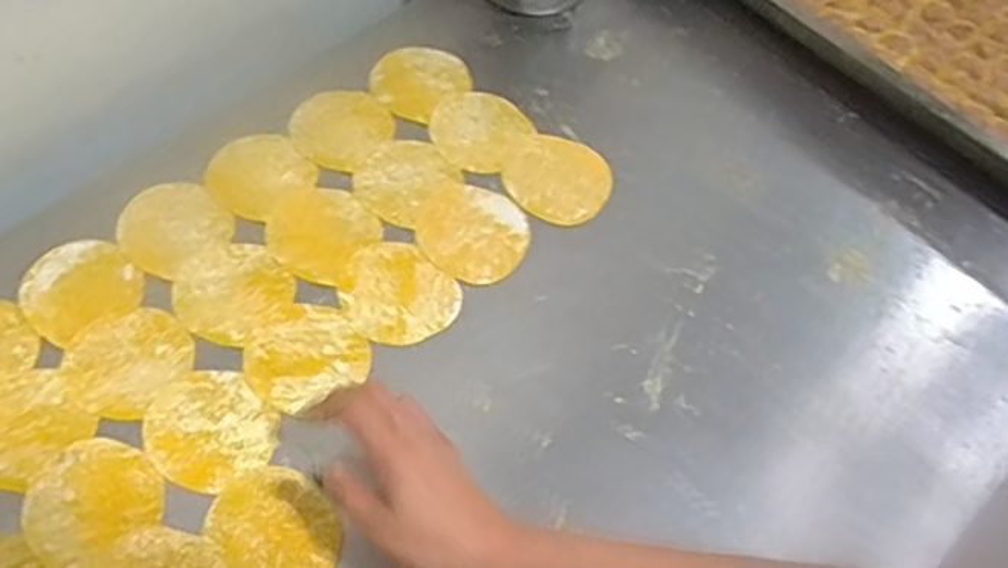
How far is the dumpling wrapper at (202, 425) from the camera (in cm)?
56.4
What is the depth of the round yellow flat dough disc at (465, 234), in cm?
65.3
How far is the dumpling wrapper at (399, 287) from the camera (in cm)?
62.4
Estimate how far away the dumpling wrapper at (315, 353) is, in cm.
58.9
